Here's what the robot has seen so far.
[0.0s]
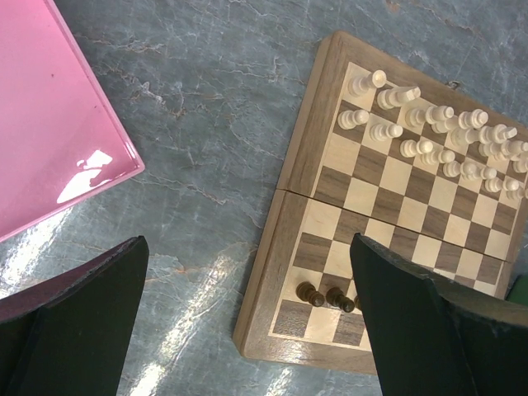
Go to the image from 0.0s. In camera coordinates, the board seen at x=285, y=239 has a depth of 296 millimetres.
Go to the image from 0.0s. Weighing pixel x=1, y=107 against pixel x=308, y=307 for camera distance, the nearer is pixel x=1, y=107.
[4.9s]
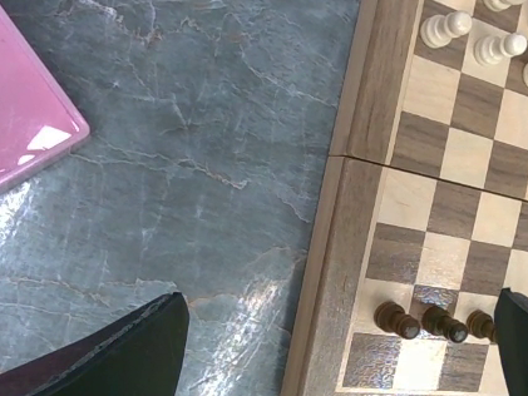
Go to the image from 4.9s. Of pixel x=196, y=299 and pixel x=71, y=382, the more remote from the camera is pixel x=196, y=299.
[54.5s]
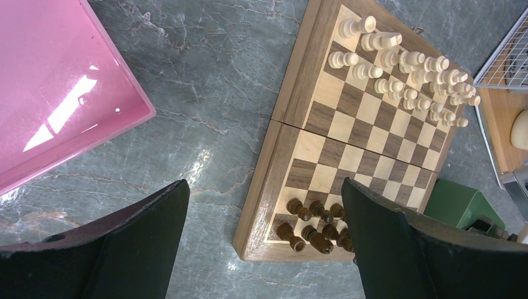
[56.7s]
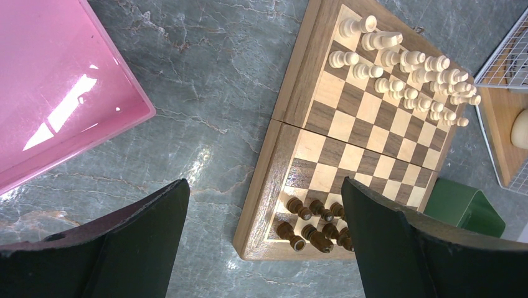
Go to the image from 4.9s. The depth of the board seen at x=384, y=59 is 271 millimetres.
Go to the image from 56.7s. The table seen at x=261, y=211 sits 262 millimetres from the camera.
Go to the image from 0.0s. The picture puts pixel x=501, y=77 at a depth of 403 millimetres.
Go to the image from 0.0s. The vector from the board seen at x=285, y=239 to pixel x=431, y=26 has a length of 265 millimetres.
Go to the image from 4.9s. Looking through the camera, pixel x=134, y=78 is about 265 millimetres away.
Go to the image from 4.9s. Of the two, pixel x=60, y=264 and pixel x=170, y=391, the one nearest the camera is pixel x=170, y=391.
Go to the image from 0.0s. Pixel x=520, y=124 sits 393 millimetres from the camera.
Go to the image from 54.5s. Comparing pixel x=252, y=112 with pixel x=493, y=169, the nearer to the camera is pixel x=252, y=112.
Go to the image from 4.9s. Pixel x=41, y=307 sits 261 millimetres from the camera.
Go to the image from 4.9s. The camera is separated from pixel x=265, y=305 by 289 millimetres.
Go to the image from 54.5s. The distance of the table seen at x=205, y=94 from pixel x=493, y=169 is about 600 millimetres.
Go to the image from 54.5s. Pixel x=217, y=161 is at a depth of 255 millimetres.
